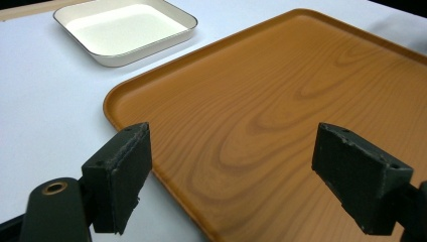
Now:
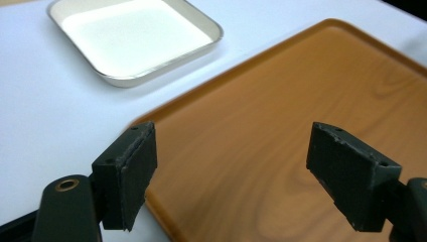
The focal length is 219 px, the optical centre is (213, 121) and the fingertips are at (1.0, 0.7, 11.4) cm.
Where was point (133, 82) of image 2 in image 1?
[121, 61]
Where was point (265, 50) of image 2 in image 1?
[234, 34]
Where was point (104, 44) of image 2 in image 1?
[99, 37]
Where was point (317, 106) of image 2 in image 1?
[280, 73]
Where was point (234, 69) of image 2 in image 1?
[205, 47]
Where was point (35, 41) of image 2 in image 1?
[43, 39]
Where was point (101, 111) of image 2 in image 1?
[94, 84]
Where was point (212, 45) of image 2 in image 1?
[188, 32]
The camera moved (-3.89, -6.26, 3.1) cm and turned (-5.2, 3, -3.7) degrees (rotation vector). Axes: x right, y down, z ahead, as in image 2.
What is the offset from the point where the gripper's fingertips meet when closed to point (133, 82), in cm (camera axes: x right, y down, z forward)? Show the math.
Match in image 1: (121, 61)
Lens distortion: small
Corrected for the turn = (121, 61) rotated by (5.2, -3, 3.7) degrees = (109, 31)
Parallax in y = 31 - 82 = -51 px
Pixels from centre = 31 - 121 = -90 px
Depth = (focal length × move down - pixels from centre × move ahead) / parallax = (219 × (-6.26) - (-90) × 3.1) / (-51) = (-1370.94 - (-279)) / (-51) = -1091.94 / (-51) = 21.4 cm
Right of the camera = (x - centre x) × depth / focal length = (133 - 213) × 21.4 / 219 = -7.8 cm
Down from the camera = (y - centre y) × depth / focal length = (82 - 121) × 21.4 / 219 = -3.8 cm
From the fingertips = (right, down, depth) - fingertips = (-7.8, -3.8, 21.4) - (1.0, 0.7, 11.4) = (-8.8, -4.5, 10.0) cm
Would closing now pinch that exact spot? no
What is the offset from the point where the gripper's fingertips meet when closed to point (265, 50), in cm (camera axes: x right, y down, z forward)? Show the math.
Match in image 1: (234, 34)
Lens distortion: small
Corrected for the turn = (234, 34) rotated by (5.2, -3, 3.7) degrees = (230, 12)
Parallax in y = 12 - 50 = -38 px
Pixels from centre = 12 - 121 = -109 px
Depth = (focal length × move down - pixels from centre × move ahead) / parallax = (219 × (-6.26) - (-109) × 3.1) / (-38) = (-1370.94 - (-337.9)) / (-38) = -1033.04 / (-38) = 27.2 cm
Right of the camera = (x - centre x) × depth / focal length = (265 - 213) × 27.2 / 219 = 6.5 cm
Down from the camera = (y - centre y) × depth / focal length = (50 - 121) × 27.2 / 219 = -8.8 cm
From the fingertips = (right, down, depth) - fingertips = (6.5, -8.8, 27.2) - (1.0, 0.7, 11.4) = (5.5, -9.5, 15.8) cm
Would closing now pinch that exact spot? no
